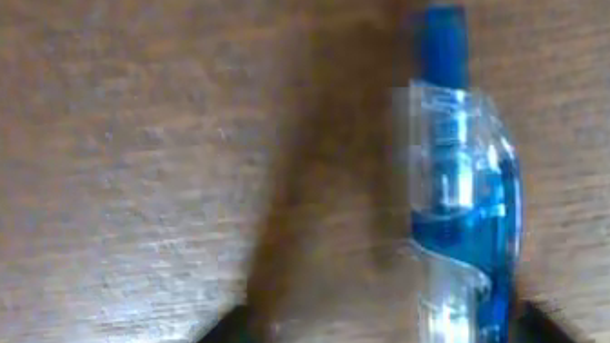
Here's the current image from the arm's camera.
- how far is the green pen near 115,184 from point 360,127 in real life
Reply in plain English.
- No green pen in view, so I can't say.
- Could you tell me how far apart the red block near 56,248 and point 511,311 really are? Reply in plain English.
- The camera can't see the red block from here.
